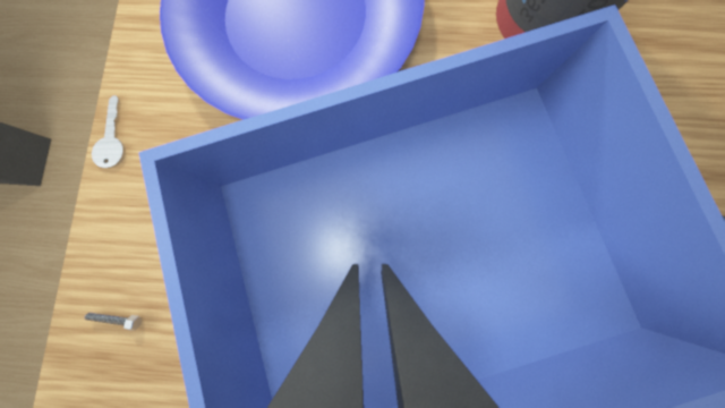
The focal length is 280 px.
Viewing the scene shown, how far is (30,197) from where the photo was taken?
3.208 feet

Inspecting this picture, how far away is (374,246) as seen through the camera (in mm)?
180

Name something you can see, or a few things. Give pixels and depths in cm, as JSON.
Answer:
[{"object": "bolt", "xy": [125, 322], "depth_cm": 17.5}, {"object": "bin", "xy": [472, 215], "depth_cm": 18.0}, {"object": "key", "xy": [110, 141], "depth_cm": 19.6}, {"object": "plate", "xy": [284, 48], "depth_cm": 20.0}]

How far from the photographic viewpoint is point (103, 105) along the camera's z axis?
203mm

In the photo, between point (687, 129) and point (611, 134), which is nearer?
point (611, 134)

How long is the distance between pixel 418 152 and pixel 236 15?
16.5cm

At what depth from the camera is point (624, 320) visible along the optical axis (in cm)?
16.8

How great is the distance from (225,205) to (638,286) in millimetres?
251

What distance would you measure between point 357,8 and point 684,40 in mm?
227

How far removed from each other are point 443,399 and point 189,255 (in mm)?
122

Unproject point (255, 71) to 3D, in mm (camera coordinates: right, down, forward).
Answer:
(-75, -92, 198)

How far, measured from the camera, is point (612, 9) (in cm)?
13.3

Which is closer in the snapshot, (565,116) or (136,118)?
(565,116)

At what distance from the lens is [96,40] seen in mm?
1056

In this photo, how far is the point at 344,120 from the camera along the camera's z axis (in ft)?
0.494

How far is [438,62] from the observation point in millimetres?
133

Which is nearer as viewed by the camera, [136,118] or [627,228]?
[627,228]

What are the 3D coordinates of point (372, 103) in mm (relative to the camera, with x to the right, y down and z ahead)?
(5, -50, 142)
